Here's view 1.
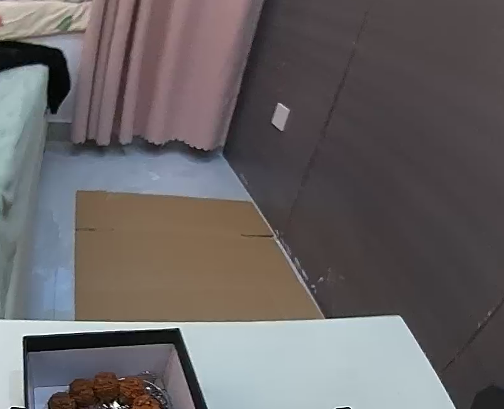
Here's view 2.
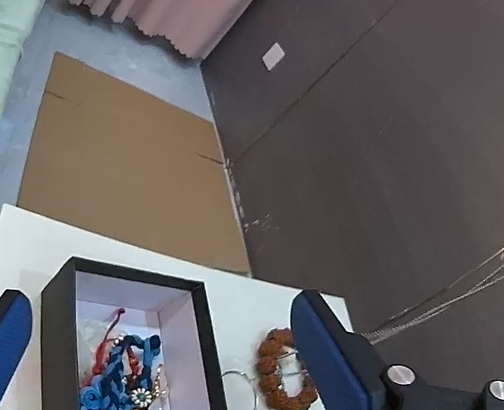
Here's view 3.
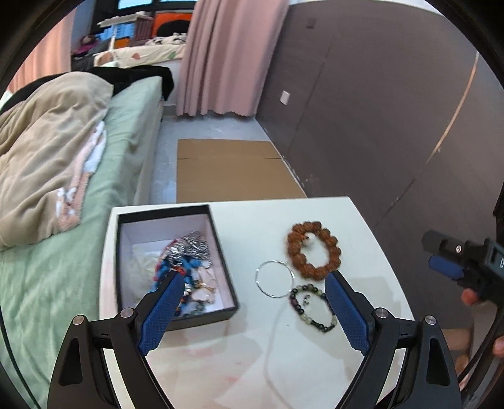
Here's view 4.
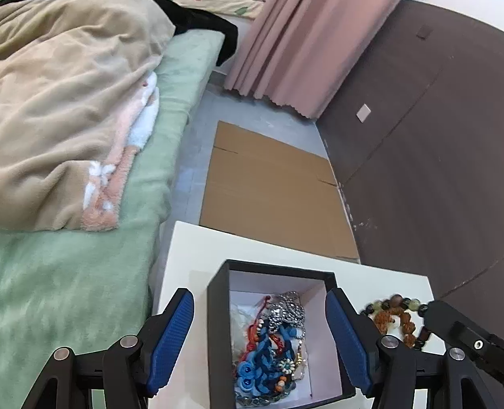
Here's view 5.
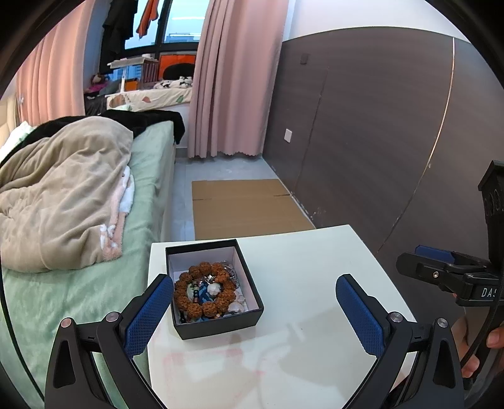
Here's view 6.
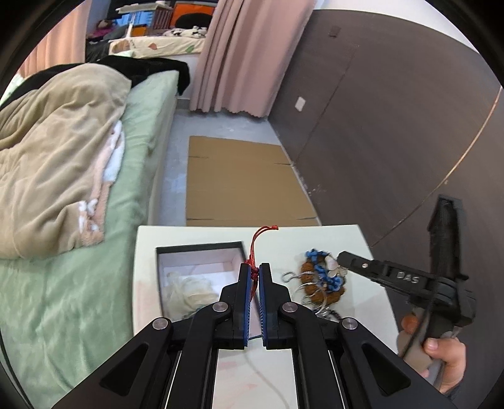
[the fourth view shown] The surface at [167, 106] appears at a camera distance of 15.7 inches.
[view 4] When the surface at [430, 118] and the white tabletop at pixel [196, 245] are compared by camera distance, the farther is the surface at [430, 118].
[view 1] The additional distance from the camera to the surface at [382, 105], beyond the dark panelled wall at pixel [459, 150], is 8.7 inches.
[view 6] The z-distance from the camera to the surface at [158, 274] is 7.1 inches.
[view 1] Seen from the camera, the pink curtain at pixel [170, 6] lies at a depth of 54.3 inches.
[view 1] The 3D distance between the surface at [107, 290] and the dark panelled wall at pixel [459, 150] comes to 35.4 inches.
